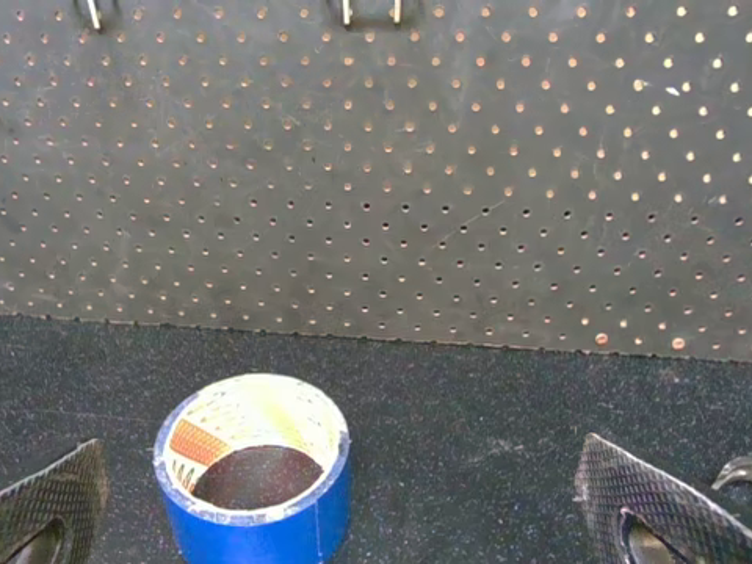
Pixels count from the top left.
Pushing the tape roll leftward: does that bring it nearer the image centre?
no
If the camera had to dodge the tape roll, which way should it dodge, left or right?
right
